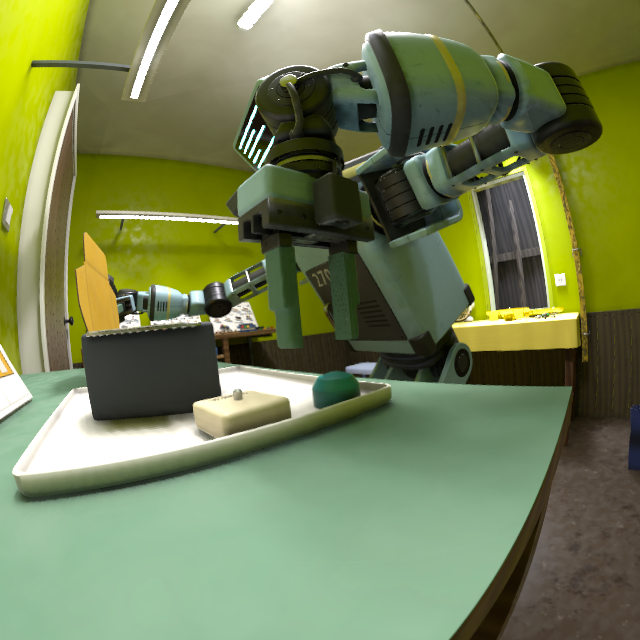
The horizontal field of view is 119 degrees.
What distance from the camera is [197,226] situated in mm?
2525

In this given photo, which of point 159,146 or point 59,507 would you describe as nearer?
point 59,507

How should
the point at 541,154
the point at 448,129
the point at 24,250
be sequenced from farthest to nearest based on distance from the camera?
the point at 24,250 → the point at 541,154 → the point at 448,129

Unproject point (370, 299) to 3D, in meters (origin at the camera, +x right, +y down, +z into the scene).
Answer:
(0.114, -0.046, 0.689)

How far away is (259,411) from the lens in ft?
0.572

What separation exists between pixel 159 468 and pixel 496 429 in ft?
0.582

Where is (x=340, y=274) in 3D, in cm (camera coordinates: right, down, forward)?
(1.8, -3.9, 26.1)

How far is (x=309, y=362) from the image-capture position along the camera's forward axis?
3.223m

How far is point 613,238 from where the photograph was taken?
132.9 centimetres

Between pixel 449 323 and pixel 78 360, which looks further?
pixel 78 360

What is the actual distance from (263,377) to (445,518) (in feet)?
1.099

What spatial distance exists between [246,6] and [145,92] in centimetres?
88.2

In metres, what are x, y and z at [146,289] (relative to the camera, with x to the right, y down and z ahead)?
(-1.405, -0.247, 2.213)

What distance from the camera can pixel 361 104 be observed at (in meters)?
0.225

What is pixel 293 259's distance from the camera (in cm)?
22.1

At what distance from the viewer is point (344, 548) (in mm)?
75

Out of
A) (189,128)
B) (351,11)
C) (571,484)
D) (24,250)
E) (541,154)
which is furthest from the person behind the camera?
(189,128)

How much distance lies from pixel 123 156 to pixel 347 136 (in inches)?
79.50

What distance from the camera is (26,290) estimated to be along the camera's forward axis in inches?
29.60

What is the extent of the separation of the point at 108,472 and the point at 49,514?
38 mm

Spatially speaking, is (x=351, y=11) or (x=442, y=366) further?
(x=351, y=11)

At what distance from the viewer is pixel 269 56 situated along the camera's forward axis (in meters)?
1.368

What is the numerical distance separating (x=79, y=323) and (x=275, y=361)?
1.824 metres
